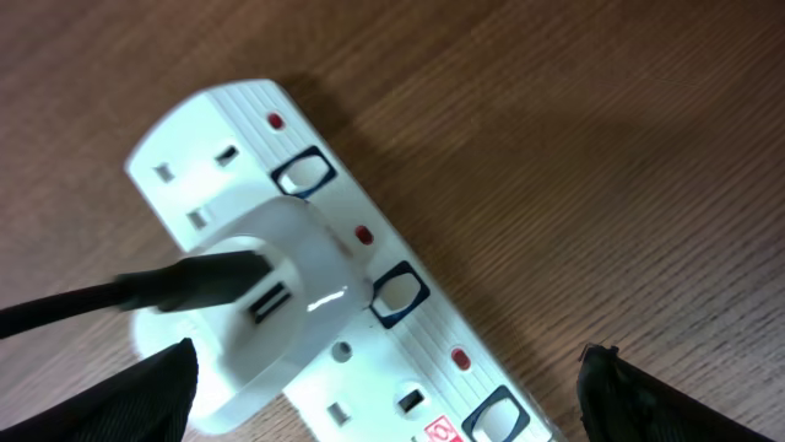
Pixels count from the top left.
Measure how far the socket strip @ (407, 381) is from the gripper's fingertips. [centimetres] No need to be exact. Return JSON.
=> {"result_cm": 4}
